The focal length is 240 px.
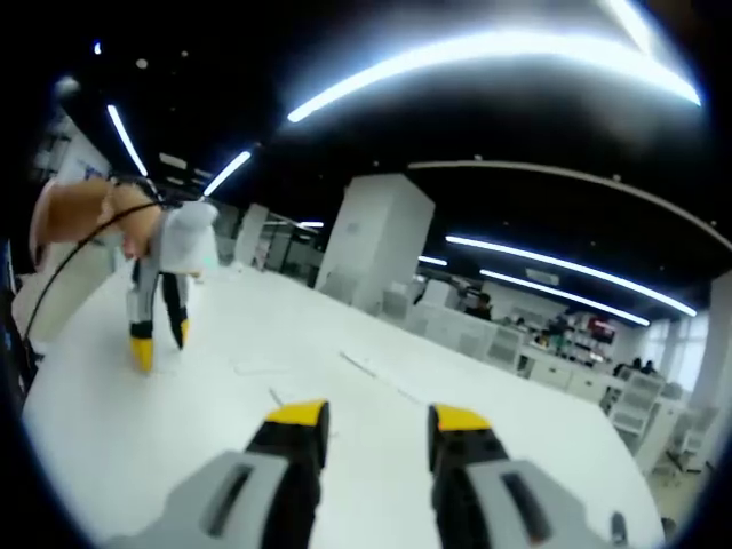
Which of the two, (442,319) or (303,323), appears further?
(442,319)

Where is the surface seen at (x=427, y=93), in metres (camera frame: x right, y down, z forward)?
(0.489, -1.827, 1.655)

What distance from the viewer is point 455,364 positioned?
68.0 centimetres

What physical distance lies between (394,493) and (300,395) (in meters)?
0.186

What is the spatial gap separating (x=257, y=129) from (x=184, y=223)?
3.704 metres

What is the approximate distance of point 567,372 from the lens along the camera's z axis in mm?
1389

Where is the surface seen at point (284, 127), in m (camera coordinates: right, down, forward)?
(-1.241, -2.199, 2.570)

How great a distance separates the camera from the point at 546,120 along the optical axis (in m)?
1.368

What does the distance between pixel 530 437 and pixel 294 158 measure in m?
4.166

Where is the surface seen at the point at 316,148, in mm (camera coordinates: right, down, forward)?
(-850, -2028, 2974)

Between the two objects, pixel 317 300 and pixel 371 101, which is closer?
pixel 317 300

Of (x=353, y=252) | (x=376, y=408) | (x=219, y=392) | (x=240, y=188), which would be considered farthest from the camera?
(x=240, y=188)

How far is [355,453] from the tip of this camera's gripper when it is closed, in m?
0.153

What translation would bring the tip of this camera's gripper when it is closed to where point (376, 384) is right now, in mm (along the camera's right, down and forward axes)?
(-8, 118, 279)

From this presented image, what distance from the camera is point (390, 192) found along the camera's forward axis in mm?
3163

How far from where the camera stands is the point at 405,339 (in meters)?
0.843

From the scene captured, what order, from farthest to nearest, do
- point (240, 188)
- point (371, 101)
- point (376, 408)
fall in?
point (240, 188) → point (371, 101) → point (376, 408)

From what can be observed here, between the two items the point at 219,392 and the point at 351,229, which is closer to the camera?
the point at 219,392

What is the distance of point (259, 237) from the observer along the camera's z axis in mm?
4929

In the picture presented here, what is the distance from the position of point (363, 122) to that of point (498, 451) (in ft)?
9.876

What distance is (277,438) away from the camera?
68 millimetres

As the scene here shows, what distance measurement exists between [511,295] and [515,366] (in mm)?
3001

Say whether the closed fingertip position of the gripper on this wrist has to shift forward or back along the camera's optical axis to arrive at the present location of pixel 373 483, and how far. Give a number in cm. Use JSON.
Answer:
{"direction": "forward", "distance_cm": 4.6}

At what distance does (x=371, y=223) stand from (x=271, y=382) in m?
3.124

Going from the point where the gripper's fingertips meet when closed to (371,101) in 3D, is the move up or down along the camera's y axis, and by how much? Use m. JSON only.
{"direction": "up", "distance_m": 2.003}

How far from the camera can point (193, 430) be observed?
14.8 centimetres

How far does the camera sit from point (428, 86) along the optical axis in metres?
1.568
